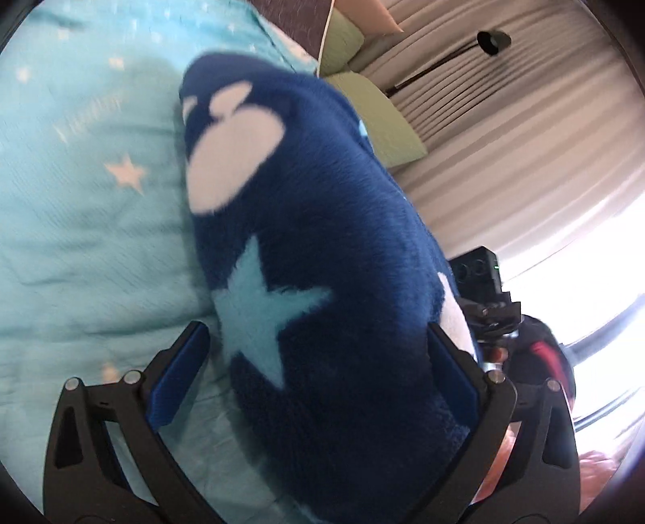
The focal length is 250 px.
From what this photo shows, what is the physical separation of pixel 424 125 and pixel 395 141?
10.96 inches

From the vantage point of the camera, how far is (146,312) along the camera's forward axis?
0.087 m

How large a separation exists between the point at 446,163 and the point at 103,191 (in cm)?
118.7

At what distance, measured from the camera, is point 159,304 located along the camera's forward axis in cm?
9.3

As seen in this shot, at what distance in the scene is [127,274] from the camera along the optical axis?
0.086 metres

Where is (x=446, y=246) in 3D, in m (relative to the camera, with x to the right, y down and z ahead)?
(0.638, -0.047, 1.046)

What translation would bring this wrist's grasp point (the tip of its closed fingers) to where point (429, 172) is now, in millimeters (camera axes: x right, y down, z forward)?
(545, -421, 877)

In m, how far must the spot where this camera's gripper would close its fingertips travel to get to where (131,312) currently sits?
0.090

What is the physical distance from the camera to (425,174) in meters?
1.021

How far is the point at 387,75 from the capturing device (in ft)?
3.280

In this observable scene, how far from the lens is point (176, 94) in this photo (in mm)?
155

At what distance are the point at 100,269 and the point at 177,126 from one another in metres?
0.121

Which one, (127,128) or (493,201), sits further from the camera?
(493,201)

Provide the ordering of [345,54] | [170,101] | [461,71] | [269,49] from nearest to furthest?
[170,101] → [269,49] → [461,71] → [345,54]

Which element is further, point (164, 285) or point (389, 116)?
point (389, 116)

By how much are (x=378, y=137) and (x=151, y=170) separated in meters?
0.884

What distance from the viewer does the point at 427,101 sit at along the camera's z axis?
89.6 cm

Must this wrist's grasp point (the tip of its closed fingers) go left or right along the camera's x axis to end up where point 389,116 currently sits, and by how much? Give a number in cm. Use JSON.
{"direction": "right", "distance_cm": 31.7}

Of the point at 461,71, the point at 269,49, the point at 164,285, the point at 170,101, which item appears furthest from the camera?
the point at 461,71

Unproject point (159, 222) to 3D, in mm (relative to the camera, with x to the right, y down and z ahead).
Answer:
(-78, -17, 109)

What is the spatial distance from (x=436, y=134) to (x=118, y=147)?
3.790ft

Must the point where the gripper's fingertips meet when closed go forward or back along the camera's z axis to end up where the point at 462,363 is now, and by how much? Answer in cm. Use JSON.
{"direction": "back", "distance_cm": 5.9}

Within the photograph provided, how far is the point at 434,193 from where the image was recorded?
3.356 feet

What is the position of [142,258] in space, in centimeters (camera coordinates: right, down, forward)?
(-7.7, 0.1, 9.4)

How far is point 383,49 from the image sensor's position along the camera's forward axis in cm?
95.5

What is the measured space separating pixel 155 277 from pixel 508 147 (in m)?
1.252
